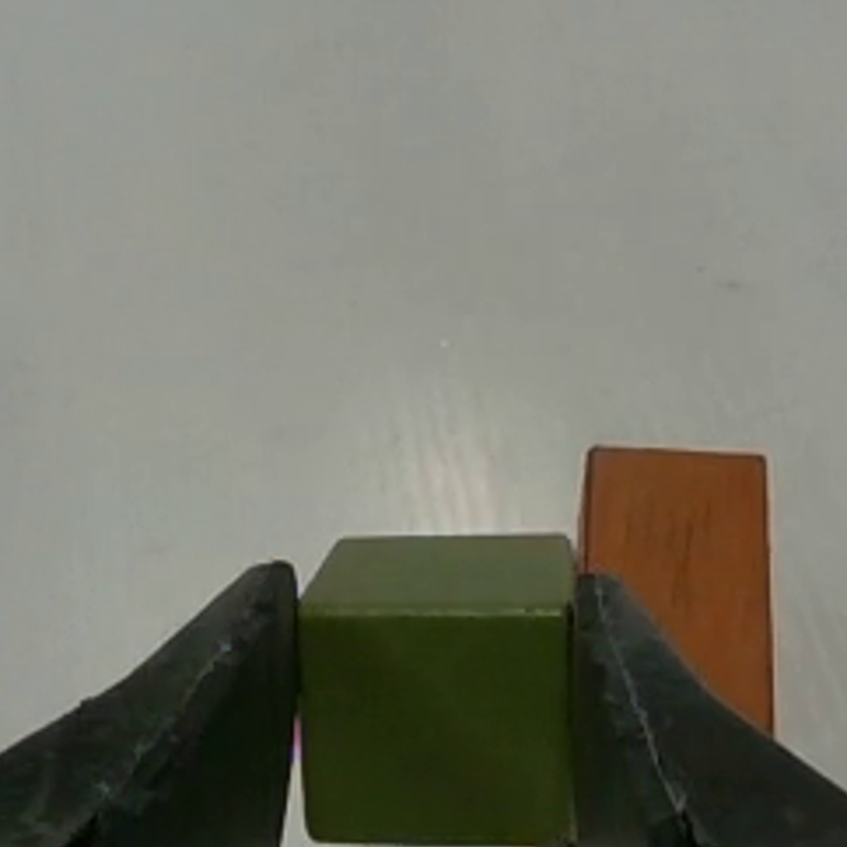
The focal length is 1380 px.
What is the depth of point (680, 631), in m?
0.212
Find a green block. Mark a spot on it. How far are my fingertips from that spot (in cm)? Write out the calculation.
Where the fingertips would meet: at (431, 607), depth ≈ 14.9 cm
Green block: at (435, 635), depth ≈ 14.5 cm
Forward = object depth - fingertip depth = 14.5 - 14.9 = -0.4 cm
Right of the fingertips ≈ 0.1 cm
Down from the fingertips ≈ 0.2 cm
Total distance = √(forward² + right² + down²) = √((-0.4)² + 0.1² + 0.2²) = 0.5 cm
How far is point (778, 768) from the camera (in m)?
0.091
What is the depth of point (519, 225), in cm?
33.8
